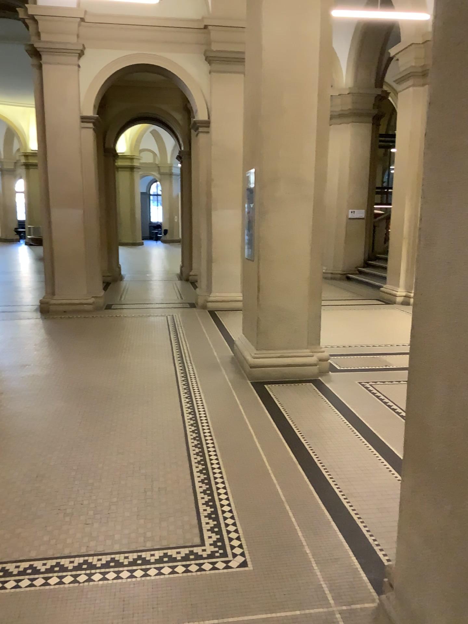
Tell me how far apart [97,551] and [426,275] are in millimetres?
1999

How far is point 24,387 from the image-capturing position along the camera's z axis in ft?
15.6

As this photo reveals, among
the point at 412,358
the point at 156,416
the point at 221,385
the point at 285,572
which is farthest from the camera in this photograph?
the point at 221,385

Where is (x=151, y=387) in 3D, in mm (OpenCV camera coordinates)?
(-760, 765, 4805)

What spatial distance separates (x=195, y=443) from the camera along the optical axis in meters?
3.69

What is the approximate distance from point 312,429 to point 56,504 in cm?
194

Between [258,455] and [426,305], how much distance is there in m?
2.20

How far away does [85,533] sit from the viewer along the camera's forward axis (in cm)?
263

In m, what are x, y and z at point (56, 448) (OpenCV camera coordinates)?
(-1.22, 0.99, 3.57)

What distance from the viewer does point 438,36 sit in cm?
151

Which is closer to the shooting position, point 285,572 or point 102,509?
point 285,572

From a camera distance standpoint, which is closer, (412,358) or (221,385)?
(412,358)

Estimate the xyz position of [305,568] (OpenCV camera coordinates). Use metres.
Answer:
(0.33, 1.21, 2.39)

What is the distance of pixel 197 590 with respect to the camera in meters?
2.26

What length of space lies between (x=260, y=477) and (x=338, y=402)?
153cm

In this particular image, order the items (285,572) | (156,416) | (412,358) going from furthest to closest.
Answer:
(156,416) > (285,572) > (412,358)

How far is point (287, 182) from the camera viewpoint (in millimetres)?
4934

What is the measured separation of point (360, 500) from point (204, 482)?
0.92 m

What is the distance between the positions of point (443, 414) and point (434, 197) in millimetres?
658

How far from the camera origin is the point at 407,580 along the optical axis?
5.70ft

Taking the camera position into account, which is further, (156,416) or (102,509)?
(156,416)

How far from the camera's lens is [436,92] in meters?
1.52

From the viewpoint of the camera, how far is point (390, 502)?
9.60 feet
